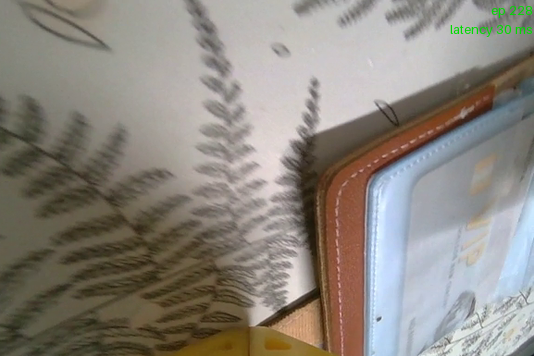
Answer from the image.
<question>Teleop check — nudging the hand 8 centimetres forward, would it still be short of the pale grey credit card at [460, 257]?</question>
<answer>Nope.</answer>
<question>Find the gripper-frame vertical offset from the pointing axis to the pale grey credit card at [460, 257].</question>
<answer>Up 0.4 centimetres.</answer>
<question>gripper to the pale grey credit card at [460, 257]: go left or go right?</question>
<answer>Right.</answer>
